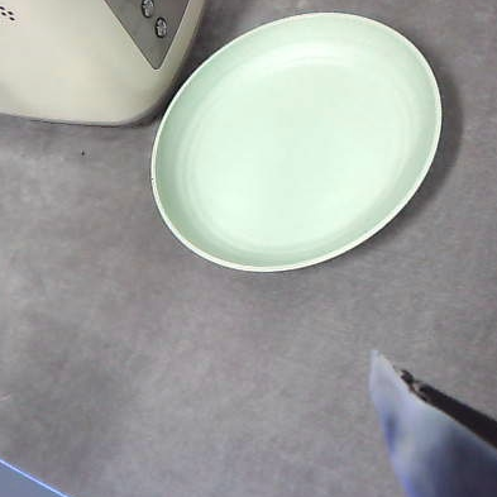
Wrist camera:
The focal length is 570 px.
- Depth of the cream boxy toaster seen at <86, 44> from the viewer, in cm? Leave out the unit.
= 38.5
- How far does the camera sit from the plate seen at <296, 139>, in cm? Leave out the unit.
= 39.1
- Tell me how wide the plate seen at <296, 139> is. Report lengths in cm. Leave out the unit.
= 19.8
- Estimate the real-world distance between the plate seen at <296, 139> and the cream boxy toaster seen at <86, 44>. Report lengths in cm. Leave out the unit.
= 15.6
